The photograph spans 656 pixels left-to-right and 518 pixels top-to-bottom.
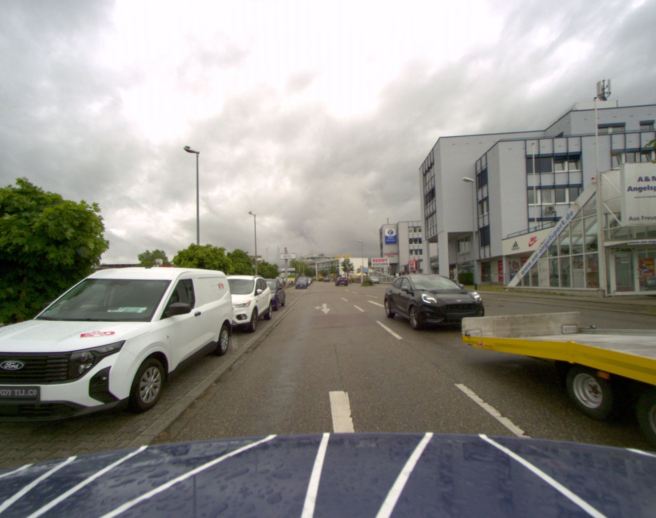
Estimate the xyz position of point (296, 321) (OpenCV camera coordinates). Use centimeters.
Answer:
(-122, 243, 1163)

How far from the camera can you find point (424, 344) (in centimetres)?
693

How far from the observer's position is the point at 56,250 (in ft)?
18.5

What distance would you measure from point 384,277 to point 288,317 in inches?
1962

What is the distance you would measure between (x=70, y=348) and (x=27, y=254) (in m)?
3.20

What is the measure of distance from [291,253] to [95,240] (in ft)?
152

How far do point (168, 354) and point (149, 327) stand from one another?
1.52 ft

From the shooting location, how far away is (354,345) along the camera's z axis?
23.9 ft

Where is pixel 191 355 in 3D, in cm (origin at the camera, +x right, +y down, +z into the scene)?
(-214, 151, 467)

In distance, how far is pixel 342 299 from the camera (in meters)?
21.6

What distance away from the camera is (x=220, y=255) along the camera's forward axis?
43.4ft

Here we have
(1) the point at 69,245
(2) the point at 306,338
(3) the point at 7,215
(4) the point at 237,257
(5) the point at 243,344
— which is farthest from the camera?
(4) the point at 237,257

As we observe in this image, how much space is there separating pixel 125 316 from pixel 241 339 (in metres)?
3.68

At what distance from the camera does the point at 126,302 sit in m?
5.01

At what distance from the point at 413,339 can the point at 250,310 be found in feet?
14.8

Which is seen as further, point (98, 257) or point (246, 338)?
point (246, 338)

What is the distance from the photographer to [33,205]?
18.2 ft

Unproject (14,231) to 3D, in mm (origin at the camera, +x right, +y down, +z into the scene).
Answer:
(-5144, -451, 5035)

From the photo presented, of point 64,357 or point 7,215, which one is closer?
point 64,357

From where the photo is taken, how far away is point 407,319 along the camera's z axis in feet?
28.6

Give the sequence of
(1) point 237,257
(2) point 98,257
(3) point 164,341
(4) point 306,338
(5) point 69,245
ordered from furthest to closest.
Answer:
(1) point 237,257
(4) point 306,338
(2) point 98,257
(5) point 69,245
(3) point 164,341

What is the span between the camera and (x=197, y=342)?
4.89 m

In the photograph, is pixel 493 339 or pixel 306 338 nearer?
pixel 493 339
